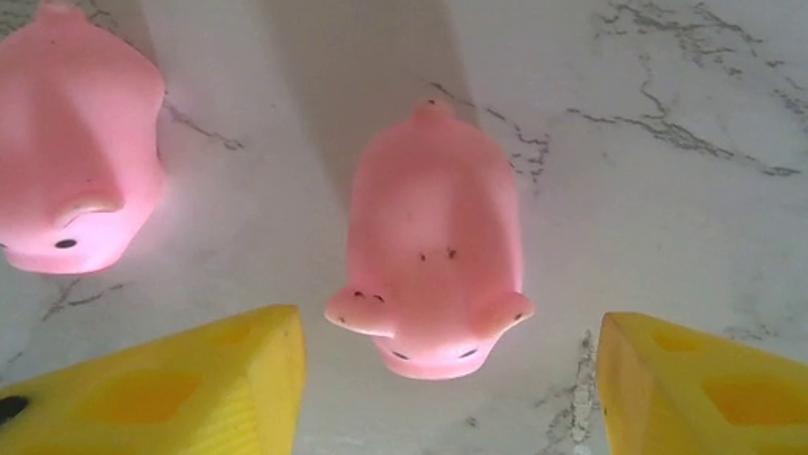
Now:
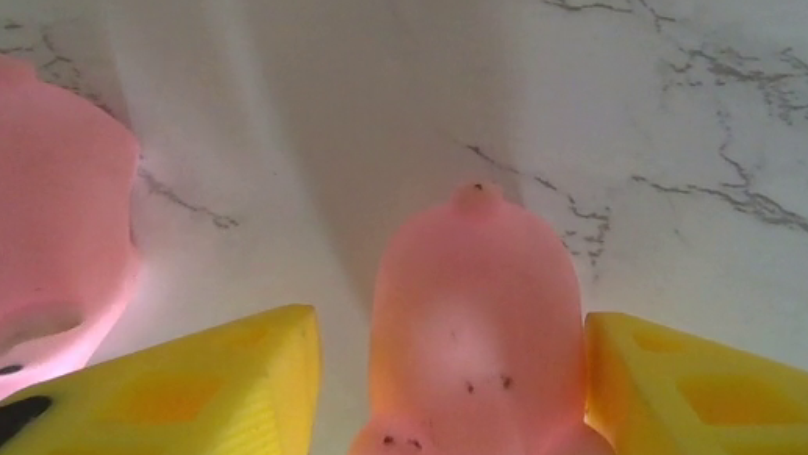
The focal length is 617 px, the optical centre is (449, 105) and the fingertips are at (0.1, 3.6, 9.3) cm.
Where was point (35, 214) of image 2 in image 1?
[85, 123]
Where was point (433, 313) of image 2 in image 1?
[395, 201]
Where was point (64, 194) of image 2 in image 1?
[108, 109]
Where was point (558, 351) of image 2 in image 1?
[495, 232]
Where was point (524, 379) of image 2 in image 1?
[465, 251]
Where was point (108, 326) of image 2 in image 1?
[140, 222]
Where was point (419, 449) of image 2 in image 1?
[382, 302]
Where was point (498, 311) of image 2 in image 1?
[442, 200]
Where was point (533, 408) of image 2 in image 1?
[472, 274]
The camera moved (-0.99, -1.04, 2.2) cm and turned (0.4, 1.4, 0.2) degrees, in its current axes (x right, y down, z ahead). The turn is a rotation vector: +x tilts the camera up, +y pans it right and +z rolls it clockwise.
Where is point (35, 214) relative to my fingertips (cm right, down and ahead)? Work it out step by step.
In image 1: (85, 123)
Lens distortion: small
With the camera's turn undone = (85, 123) rotated by (-0.4, -1.4, -0.2) degrees = (64, 129)
Parallax in y = 129 - 214 = -85 px
Pixels from centre = 129 - 105 = 24 px
Depth = (focal length * move down - pixels from centre * move ahead) / parallax = (617 * (-1.04) - 24 * 2.2) / (-85) = (-641.68 - 52.8) / (-85) = -694.48 / (-85) = 8.2 cm
Right of the camera = (x - centre x) * depth / focal length = (35 - 449) * 8.2 / 617 = -5.5 cm
Down from the camera = (y - centre y) * depth / focal length = (214 - 105) * 8.2 / 617 = 1.4 cm
From the fingertips = (right, down, depth) - fingertips = (-5.5, 1.4, 8.2) - (0.1, 3.6, 9.3) = (-5.6, -2.2, -1.1) cm
Between the fingers? no
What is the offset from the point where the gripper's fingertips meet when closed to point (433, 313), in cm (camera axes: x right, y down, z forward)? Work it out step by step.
In image 1: (395, 201)
Lens distortion: small
With the camera's turn undone = (395, 201) rotated by (-0.4, -1.4, -0.2) degrees = (380, 206)
Parallax in y = 206 - 313 = -107 px
Pixels from centre = 206 - 105 = 101 px
Depth = (focal length * move down - pixels from centre * move ahead) / parallax = (617 * (-1.04) - 101 * 2.2) / (-107) = (-641.68 - 222.2) / (-107) = -863.88 / (-107) = 8.1 cm
Right of the camera = (x - centre x) * depth / focal length = (433 - 449) * 8.1 / 617 = -0.2 cm
Down from the camera = (y - centre y) * depth / focal length = (313 - 105) * 8.1 / 617 = 2.7 cm
From the fingertips = (right, down, depth) - fingertips = (-0.2, 2.7, 8.1) - (0.1, 3.6, 9.3) = (-0.3, -0.9, -1.2) cm
Between the fingers? maybe
